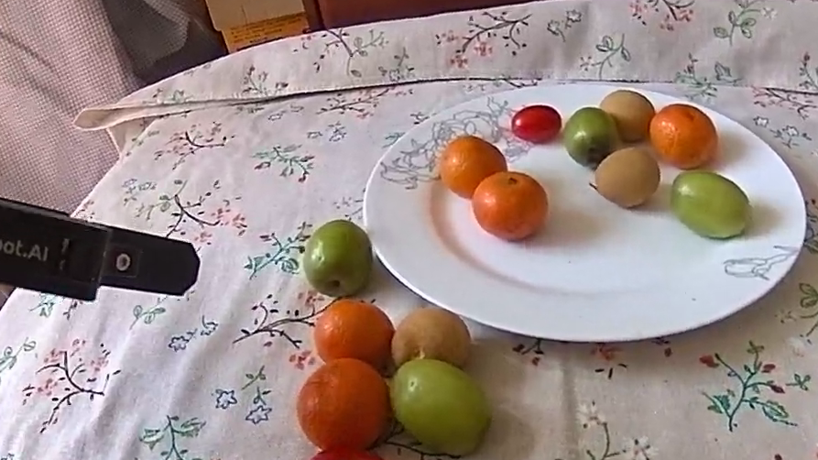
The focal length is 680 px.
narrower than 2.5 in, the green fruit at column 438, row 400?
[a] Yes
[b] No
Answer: a
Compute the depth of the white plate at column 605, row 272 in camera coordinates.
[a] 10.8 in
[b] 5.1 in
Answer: a
